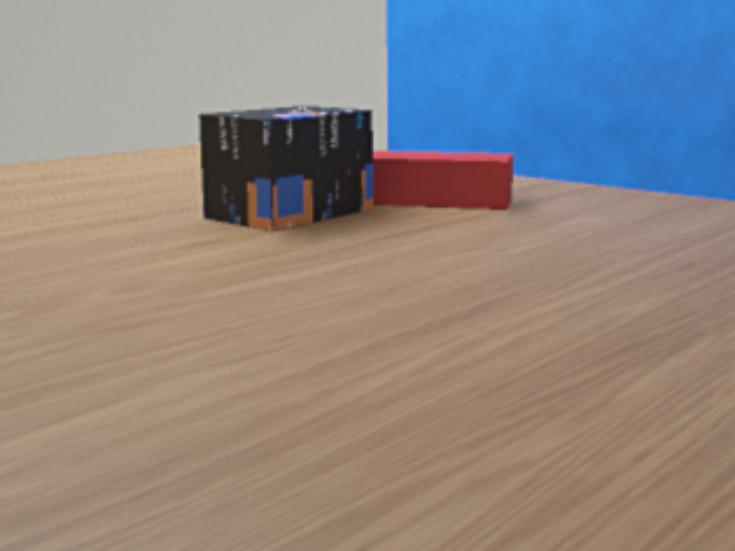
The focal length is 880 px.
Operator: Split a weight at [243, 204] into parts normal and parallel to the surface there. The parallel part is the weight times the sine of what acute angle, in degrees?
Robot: 90
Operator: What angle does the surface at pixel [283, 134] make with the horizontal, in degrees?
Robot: 90
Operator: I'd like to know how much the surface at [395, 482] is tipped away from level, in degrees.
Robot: 0
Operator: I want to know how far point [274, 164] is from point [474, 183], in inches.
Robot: 6.7
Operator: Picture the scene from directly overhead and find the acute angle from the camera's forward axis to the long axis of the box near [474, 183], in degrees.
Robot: 75
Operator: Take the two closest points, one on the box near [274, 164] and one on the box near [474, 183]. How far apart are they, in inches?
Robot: 0.3
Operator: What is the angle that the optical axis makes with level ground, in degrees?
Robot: 15
